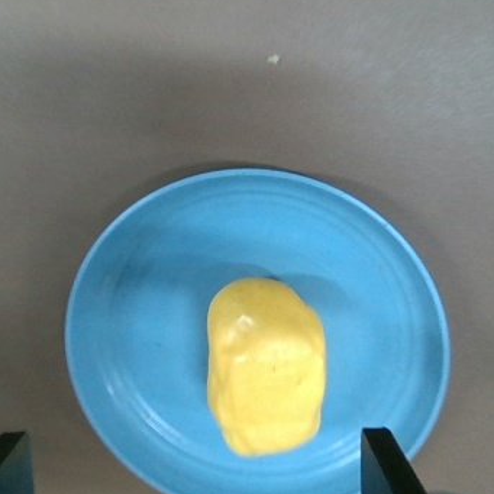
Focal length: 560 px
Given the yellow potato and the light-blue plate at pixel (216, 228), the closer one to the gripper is the yellow potato.
